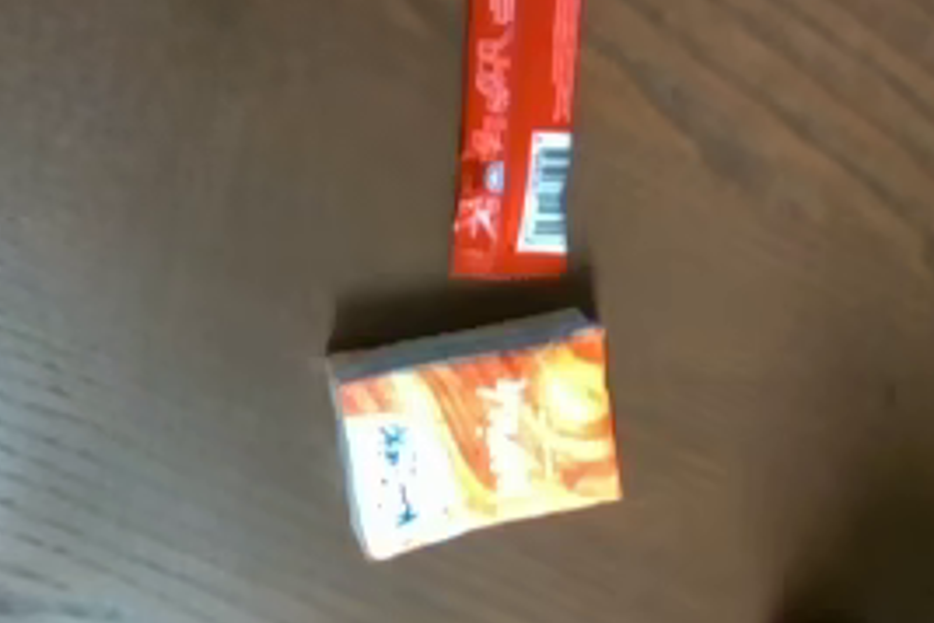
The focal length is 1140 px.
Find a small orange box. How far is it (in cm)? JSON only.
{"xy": [480, 418], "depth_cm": 29.7}
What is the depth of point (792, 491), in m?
0.357
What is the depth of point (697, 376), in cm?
34.0
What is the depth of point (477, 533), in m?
0.341
